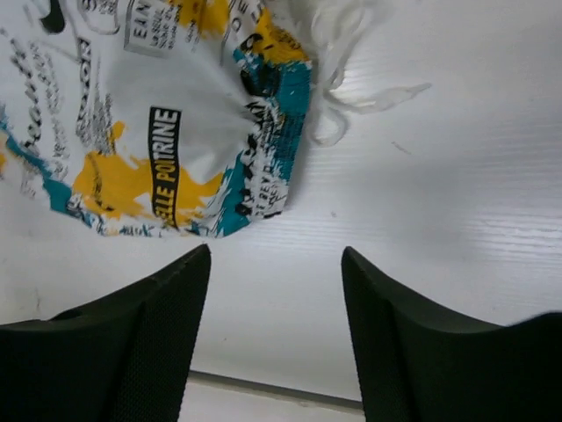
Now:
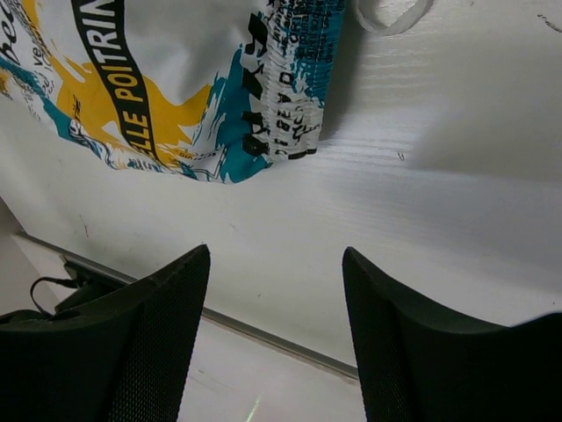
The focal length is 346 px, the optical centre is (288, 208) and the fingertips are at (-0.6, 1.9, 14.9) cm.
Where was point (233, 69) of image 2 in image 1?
[237, 163]
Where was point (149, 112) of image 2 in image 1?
[177, 187]
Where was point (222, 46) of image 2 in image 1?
[233, 151]
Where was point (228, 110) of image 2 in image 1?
[233, 186]
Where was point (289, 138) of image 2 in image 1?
[266, 204]
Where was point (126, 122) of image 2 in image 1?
[157, 194]
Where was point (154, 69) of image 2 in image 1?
[189, 162]
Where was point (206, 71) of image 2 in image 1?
[222, 164]
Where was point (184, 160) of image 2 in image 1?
[196, 219]
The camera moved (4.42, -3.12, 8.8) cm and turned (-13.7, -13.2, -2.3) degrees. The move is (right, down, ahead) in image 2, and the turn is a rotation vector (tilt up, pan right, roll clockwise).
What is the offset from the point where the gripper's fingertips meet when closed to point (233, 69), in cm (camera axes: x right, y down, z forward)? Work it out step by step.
Match in image 1: (237, 163)
Lens distortion: small
With the camera's turn undone = (237, 163) rotated by (13.7, 13.2, 2.3) degrees = (321, 74)
Parallax in x = 321 - 233 = 88 px
Pixels from centre = 321 - 288 = 33 px
Depth = (focal length · move right - pixels from centre · move ahead) / parallax = (346 · 4.42 - 33 · 8.8) / 88 = (1529.32 - 290.4) / 88 = 1238.92 / 88 = 14.1 cm
Right of the camera = (x - centre x) · depth / focal length = (233 - 288) · 14.1 / 346 = -2.2 cm
Down from the camera = (y - centre y) · depth / focal length = (69 - 208) · 14.1 / 346 = -5.7 cm
From the fingertips = (right, down, depth) - fingertips = (-2.2, -5.7, 14.1) - (-0.6, 1.9, 14.9) = (-1.6, -7.6, -0.8) cm
Would closing now pinch that exact spot? no
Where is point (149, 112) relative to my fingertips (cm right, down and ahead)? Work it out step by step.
Match in image 1: (177, 187)
Lens distortion: small
With the camera's turn undone = (177, 187) rotated by (13.7, 13.2, 2.3) degrees = (260, 101)
Parallax in x = 260 - 149 = 111 px
Pixels from centre = 260 - 288 = -28 px
Depth = (focal length · move right - pixels from centre · move ahead) / parallax = (346 · 4.42 - (-28) · 8.8) / 111 = (1529.32 - (-246.4)) / 111 = 1775.72 / 111 = 16.0 cm
Right of the camera = (x - centre x) · depth / focal length = (149 - 288) · 16.0 / 346 = -6.4 cm
Down from the camera = (y - centre y) · depth / focal length = (112 - 208) · 16.0 / 346 = -4.4 cm
From the fingertips = (right, down, depth) - fingertips = (-6.4, -4.4, 16.0) - (-0.6, 1.9, 14.9) = (-5.8, -6.3, 1.1) cm
Would closing now pinch that exact spot? no
